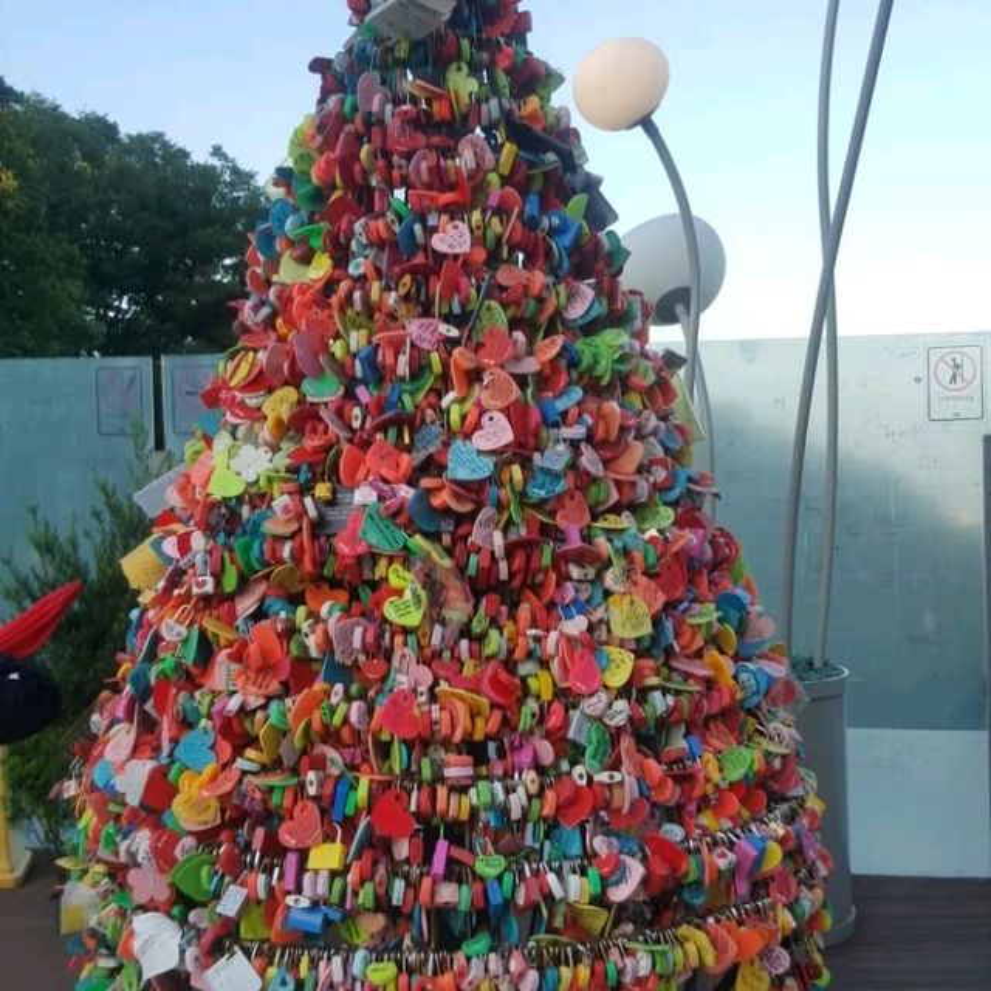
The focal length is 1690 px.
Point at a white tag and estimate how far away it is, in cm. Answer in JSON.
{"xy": [157, 943], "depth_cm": 308.4}
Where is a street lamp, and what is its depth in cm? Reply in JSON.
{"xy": [626, 106], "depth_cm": 480.5}
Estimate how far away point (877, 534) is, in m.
6.704
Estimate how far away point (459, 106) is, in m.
3.191
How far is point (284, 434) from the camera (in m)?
3.178
